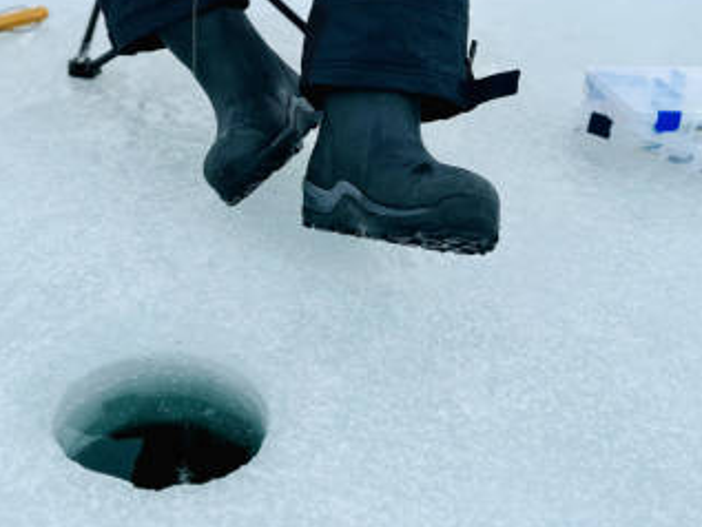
Depth reading at the black rubber boot near column 393, row 180?
A. 1175 millimeters
B. 600 millimeters
Answer: A
Confirm or deny: the black rubber boot near column 393, row 180 is wider than 50 millimeters.
A. Yes
B. No
Answer: A
